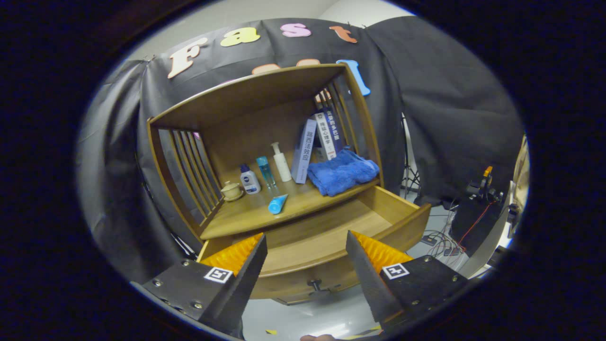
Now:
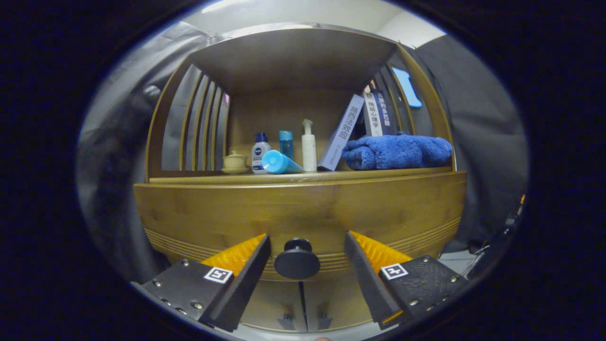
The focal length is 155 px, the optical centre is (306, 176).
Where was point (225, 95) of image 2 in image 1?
[195, 134]
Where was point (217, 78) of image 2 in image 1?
[183, 127]
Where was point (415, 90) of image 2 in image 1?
[364, 77]
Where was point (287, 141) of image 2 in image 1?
[264, 166]
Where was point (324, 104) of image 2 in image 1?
[282, 120]
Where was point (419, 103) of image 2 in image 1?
[368, 91]
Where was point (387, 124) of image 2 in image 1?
[337, 138]
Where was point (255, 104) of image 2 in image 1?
[224, 133]
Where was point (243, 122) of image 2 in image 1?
[220, 153]
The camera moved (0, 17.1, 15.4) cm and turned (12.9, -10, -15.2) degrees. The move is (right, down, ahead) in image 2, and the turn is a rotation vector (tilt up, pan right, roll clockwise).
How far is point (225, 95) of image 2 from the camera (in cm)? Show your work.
Match in image 1: (195, 134)
Lens distortion: too large to triangulate
Estimated depth ≈ 45.3 cm
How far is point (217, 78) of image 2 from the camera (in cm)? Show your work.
Match in image 1: (183, 127)
Lens distortion: too large to triangulate
Estimated depth ≈ 34.1 cm
